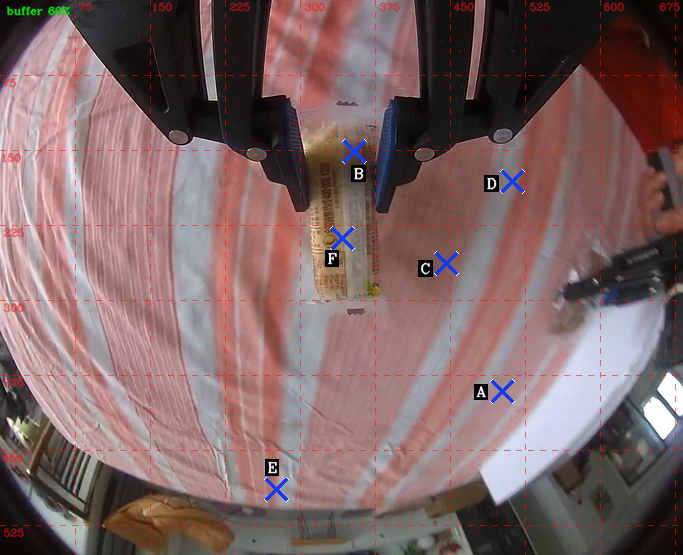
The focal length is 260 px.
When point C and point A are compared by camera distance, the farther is point A.
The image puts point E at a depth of 27.1 centimetres.
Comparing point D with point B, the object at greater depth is point D.
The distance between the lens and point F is 11.9 centimetres.
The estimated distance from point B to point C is 9.9 centimetres.
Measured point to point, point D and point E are 45.1 centimetres apart.
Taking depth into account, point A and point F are 27.8 centimetres apart.
